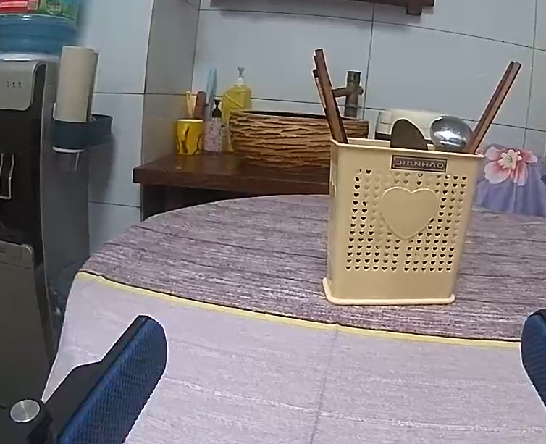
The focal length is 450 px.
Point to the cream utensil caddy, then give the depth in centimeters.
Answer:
(392,222), 39.9 centimeters

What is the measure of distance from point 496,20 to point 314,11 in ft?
2.105

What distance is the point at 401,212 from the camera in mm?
396

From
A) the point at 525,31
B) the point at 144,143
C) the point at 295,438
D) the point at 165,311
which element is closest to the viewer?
the point at 295,438

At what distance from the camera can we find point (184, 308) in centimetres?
40.3

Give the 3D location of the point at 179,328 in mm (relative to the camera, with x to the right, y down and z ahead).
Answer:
(-81, 90, 365)

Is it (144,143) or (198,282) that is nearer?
(198,282)

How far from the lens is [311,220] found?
2.292 feet

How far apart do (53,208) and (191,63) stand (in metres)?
0.708

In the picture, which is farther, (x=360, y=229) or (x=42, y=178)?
(x=42, y=178)

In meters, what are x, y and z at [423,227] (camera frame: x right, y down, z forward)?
(0.141, 0.006, 0.401)

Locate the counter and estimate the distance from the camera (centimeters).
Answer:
[416, 429], 25.0 centimeters

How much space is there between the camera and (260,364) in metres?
0.322

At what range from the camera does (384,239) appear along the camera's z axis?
0.406 m

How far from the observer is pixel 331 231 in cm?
42.6

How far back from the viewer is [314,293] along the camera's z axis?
0.447 metres

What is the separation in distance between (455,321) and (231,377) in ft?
0.722

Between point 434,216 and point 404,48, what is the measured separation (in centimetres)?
115.3

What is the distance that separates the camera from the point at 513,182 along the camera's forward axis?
0.951m
